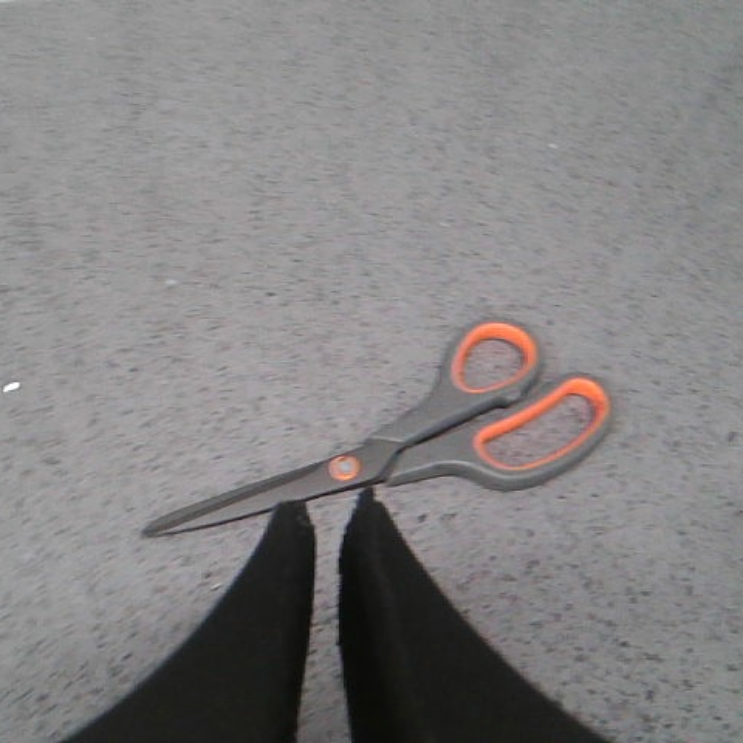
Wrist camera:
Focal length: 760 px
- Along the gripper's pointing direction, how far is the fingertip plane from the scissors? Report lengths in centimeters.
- 18.1cm
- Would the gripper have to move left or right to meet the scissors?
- Right
